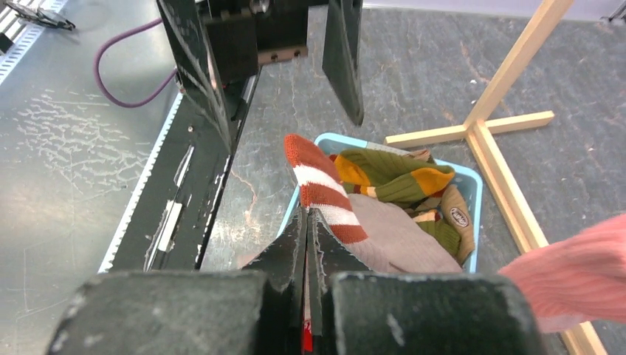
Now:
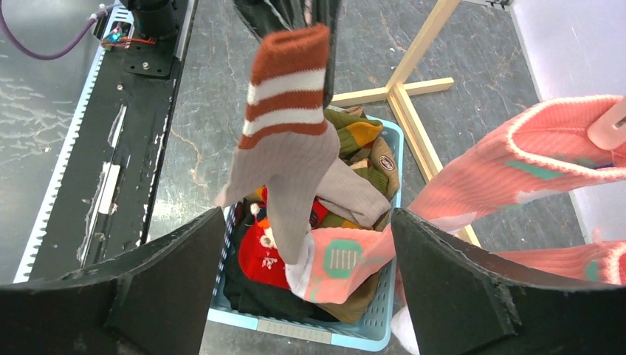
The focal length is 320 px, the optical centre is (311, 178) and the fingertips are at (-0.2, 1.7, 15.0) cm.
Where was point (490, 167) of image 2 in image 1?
[592, 278]
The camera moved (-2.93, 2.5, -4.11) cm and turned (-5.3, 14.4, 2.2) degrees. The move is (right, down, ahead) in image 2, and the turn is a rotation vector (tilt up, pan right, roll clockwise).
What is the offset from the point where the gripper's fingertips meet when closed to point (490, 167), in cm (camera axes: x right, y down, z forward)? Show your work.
In image 1: (592, 278)
Lens distortion: small
Without the rotation = (592, 278) rotated by (5.3, -14.4, -2.2) degrees = (472, 226)
Shift in y = 226 − 167 = 59 px
Pixels from centre = 226 − 178 = 48 px
Depth = (focal length × move down − pixels from centre × move ahead) / shift = (320 × 2.5 − 48 × (-4.11)) / 59 = (800 − (-197.28)) / 59 = 997.28 / 59 = 16.9 cm
Right of the camera = (x − centre x) × depth / focal length = (490 − 311) × 16.9 / 320 = 9.5 cm
Down from the camera = (y − centre y) × depth / focal length = (167 − 178) × 16.9 / 320 = -0.6 cm
Offset = (right, down, depth) − fingertips = (9.5, -0.6, 16.9) − (-0.2, 1.7, 15.0) = (9.7, -2.3, 1.9) cm
If I closed now, would that point be between the fingertips? no
